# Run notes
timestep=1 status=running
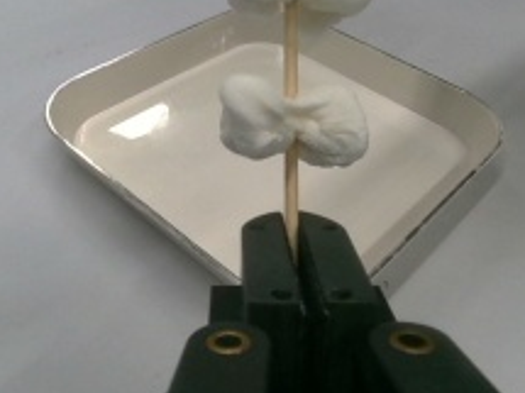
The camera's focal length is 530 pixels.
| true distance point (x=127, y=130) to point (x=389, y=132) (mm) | 117 |
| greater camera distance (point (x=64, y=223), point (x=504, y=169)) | point (x=504, y=169) |
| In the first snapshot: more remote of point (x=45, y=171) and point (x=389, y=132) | point (x=389, y=132) |
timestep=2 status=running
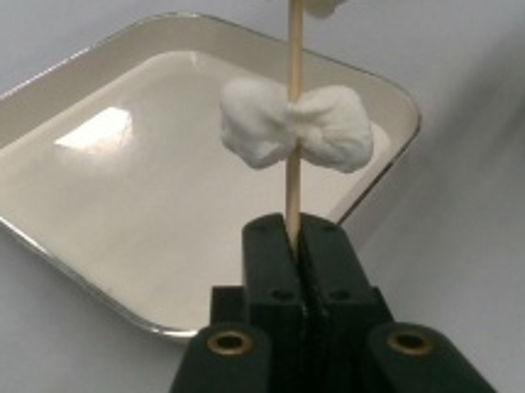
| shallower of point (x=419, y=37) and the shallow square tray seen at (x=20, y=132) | shallow square tray seen at (x=20, y=132) |
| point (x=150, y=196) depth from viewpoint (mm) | 203 |
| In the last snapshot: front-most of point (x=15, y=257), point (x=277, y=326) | point (x=277, y=326) |
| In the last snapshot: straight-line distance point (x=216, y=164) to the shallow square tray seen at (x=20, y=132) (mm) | 88 |
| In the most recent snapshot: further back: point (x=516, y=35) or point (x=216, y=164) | point (x=516, y=35) |
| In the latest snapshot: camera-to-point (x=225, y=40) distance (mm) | 268 |
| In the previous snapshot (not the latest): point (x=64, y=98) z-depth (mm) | 220 |
